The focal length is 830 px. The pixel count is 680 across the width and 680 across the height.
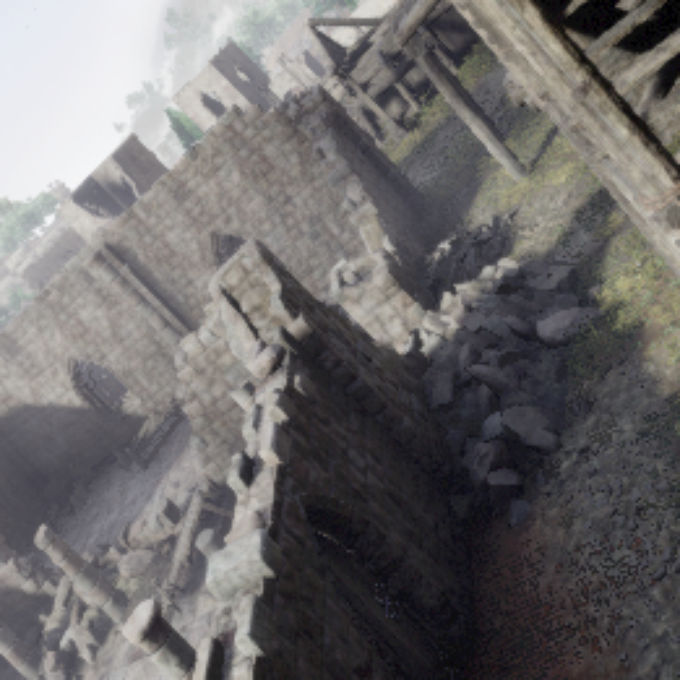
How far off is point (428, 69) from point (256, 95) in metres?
57.1

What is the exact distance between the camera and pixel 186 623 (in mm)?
20178

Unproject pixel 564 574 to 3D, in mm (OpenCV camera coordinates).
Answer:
(2826, 3005, 12927)

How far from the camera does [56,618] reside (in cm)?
2411

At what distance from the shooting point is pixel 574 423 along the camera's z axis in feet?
49.5

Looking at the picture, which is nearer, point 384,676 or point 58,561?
point 384,676

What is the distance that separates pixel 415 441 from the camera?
15.2 m

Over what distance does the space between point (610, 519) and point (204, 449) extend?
1203 centimetres

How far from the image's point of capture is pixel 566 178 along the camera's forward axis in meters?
22.4

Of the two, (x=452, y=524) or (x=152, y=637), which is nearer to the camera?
(x=152, y=637)

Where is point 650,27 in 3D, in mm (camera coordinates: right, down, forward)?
(4261, -4497, 12337)

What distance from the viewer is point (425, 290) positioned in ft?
74.0

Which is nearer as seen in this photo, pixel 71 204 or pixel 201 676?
pixel 201 676

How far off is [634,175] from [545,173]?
1529cm

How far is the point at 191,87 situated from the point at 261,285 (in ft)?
217

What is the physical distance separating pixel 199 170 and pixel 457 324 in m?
13.4

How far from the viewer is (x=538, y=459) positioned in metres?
15.2

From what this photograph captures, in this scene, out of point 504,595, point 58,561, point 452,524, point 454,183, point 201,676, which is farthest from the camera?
point 454,183

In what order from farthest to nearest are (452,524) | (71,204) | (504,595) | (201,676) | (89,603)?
(71,204) > (89,603) > (452,524) > (504,595) > (201,676)

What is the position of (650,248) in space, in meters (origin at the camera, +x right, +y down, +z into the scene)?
(5.52, -1.87, 16.90)

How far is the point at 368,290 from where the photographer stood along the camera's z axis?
1994 centimetres

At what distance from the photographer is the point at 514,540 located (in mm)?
14205

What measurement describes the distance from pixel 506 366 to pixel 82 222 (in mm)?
48782
